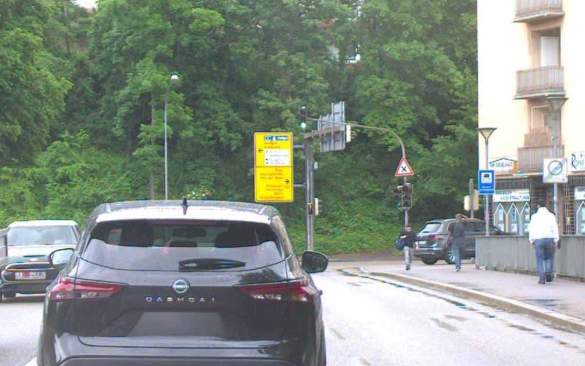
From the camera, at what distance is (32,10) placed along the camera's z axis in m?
72.0

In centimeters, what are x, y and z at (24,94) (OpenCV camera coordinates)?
(-940, -309, 6993)

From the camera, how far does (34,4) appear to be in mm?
72198

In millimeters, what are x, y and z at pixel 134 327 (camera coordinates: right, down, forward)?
(-938, 858, 11853)

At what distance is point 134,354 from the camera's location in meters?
11.8

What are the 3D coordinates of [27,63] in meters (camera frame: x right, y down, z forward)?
(-9.16, -4.11, 68.92)

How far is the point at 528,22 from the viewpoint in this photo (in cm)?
7647

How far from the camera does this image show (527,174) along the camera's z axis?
251 ft

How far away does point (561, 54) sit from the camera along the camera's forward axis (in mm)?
75022

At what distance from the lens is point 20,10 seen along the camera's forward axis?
6925 cm

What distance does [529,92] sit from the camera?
76.4 meters

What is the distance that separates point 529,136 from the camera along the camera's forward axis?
251 ft
